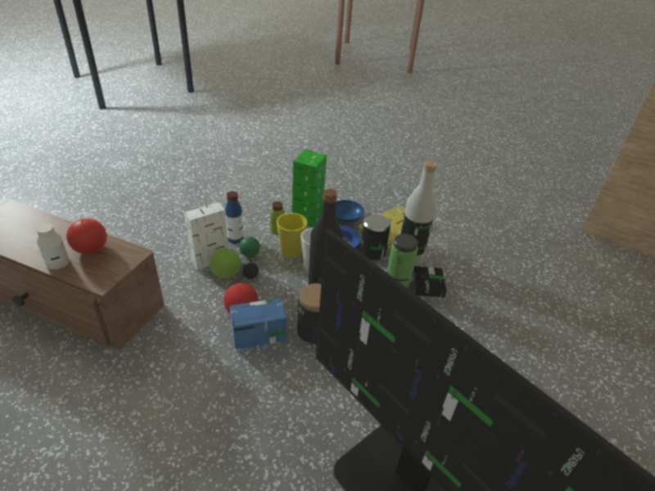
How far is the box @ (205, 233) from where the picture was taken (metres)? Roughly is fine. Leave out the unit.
1.2
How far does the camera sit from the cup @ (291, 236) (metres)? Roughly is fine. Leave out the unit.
1.3
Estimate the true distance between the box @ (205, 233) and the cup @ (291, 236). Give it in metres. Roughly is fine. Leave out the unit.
0.2
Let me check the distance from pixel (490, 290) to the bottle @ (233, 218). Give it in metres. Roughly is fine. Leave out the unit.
0.7
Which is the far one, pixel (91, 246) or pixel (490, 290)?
pixel (490, 290)
